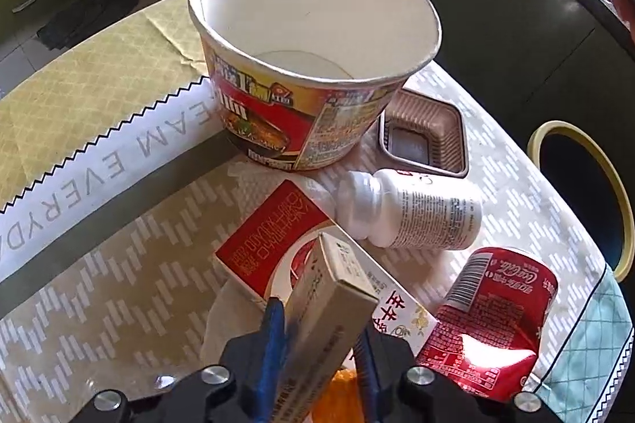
For a 2 cm opening, is the white pill bottle narrow enough? Yes or no? No.
Which sits further from the lens, the crushed red cola can or the slim beige carton? The crushed red cola can.
distance from camera to the white pill bottle? ~18.9 cm.
If you stretched a string from the slim beige carton at pixel (333, 301) straight to the white pill bottle at pixel (387, 208), how long would it be? ~10.8 cm.
